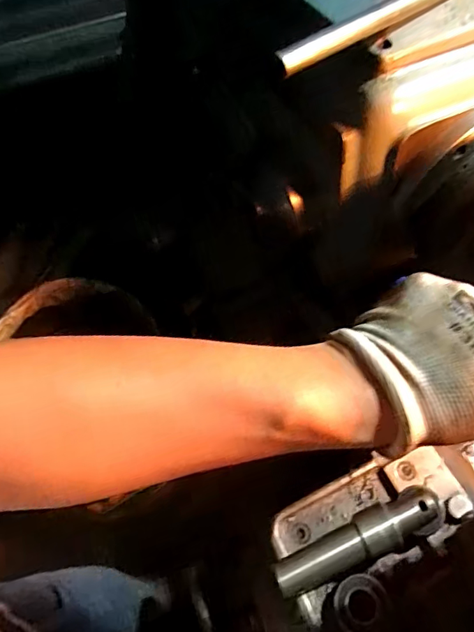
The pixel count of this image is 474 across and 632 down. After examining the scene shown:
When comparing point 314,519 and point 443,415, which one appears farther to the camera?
point 314,519

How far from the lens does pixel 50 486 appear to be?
0.798ft

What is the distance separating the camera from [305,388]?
0.249 metres

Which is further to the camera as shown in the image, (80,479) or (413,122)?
(413,122)

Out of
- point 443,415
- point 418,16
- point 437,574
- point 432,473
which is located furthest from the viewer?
point 432,473

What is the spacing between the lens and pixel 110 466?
243 mm

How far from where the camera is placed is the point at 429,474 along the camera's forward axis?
511mm

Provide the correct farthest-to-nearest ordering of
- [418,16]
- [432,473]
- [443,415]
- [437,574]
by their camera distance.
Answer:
[432,473] → [437,574] → [418,16] → [443,415]

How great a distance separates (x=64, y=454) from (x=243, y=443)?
8.5 centimetres

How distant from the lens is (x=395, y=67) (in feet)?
1.385

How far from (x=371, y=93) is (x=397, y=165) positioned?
83 millimetres

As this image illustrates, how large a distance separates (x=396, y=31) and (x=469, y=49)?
0.085 m

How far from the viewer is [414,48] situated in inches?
16.46

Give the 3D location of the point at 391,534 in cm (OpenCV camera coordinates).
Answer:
(14.8, 20.6, 46.1)

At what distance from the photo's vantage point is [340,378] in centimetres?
25.2

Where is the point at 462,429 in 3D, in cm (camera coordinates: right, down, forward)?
(11.7, 5.8, 24.1)

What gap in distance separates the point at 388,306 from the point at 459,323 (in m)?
0.040

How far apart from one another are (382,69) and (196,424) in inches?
14.72

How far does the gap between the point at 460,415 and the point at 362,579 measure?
1.003 ft

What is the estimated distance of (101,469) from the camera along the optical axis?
0.242 m

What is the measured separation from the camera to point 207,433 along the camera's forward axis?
243 millimetres

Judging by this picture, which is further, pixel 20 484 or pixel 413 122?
pixel 413 122

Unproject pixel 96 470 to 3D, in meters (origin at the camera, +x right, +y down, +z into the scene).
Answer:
(-0.067, 0.073, 0.242)
